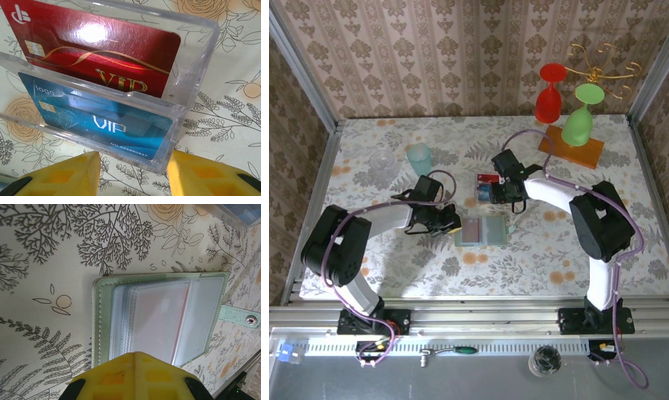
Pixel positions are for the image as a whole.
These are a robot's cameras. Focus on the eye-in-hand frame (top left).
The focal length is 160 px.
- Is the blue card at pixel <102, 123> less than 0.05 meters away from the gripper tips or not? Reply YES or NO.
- YES
